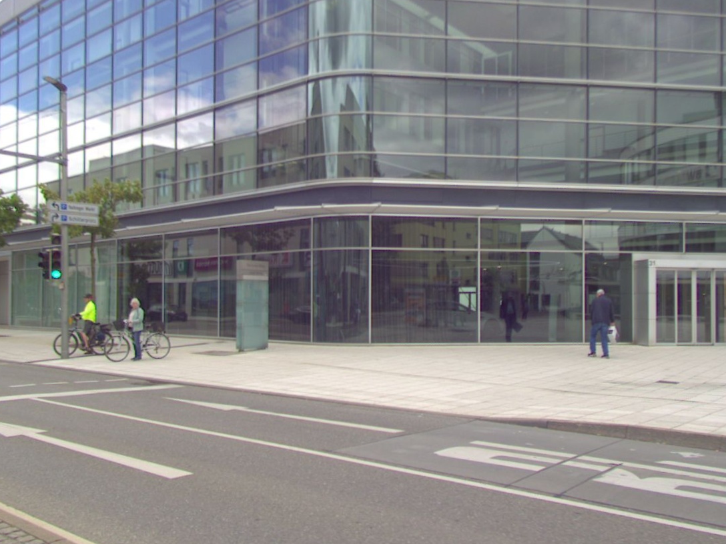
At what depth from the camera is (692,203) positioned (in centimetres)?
2320

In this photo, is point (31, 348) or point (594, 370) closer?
point (594, 370)

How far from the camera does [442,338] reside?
21518mm

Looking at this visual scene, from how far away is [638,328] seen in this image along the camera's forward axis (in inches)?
893

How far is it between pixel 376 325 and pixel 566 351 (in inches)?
230

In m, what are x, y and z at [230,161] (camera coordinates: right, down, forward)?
(-12.46, -10.13, 62.27)

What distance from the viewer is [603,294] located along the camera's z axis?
1870 centimetres

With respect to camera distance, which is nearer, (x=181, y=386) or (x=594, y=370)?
(x=181, y=386)

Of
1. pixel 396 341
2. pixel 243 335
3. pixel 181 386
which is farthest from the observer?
pixel 396 341

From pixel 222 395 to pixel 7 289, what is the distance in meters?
29.6

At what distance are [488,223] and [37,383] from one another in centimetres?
1548

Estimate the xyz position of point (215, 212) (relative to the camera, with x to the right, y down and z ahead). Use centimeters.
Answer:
(-560, -220, 2498)

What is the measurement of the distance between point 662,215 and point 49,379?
18.6 meters

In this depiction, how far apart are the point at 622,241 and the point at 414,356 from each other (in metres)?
50.2

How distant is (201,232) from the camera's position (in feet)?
86.0

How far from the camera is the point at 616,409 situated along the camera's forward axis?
31.9ft

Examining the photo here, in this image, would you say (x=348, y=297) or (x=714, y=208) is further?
(x=714, y=208)

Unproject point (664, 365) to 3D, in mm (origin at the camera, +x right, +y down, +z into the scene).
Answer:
(7607, 2312, 17156)

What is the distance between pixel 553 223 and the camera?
2374 cm

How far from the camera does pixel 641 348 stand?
21.5 m

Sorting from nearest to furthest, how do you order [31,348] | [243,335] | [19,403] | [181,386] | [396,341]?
[19,403] → [181,386] → [243,335] → [396,341] → [31,348]

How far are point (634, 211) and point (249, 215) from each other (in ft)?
39.4

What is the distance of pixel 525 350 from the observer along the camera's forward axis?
68.1 ft
